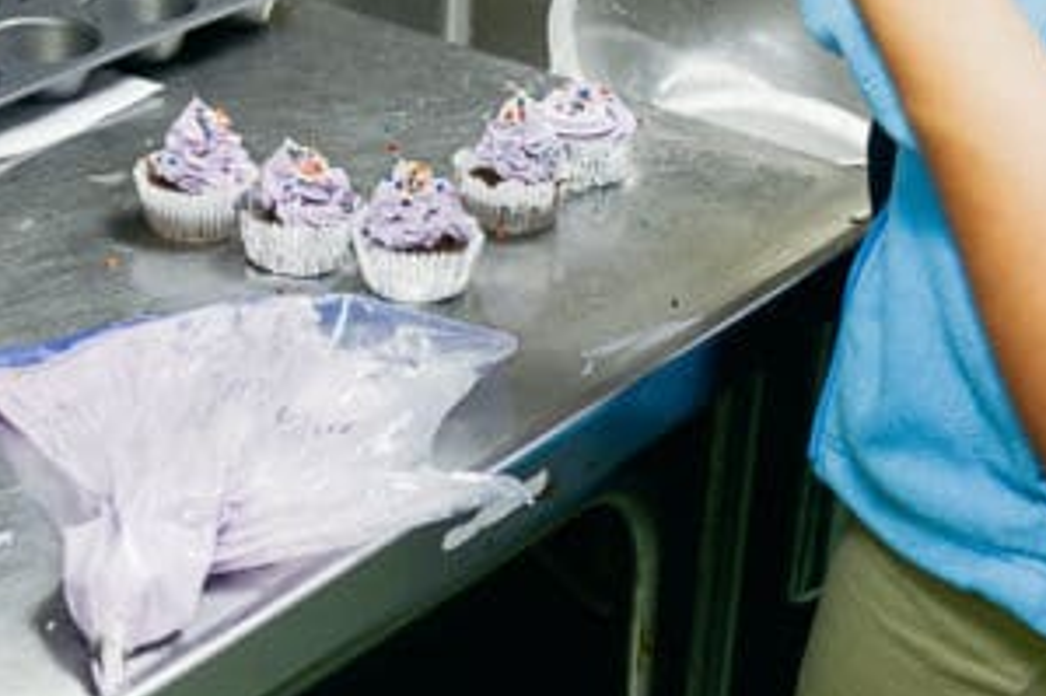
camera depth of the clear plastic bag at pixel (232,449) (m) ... 1.70
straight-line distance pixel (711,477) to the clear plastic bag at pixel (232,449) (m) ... 0.34
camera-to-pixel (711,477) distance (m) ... 1.95
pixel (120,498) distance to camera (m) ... 1.66
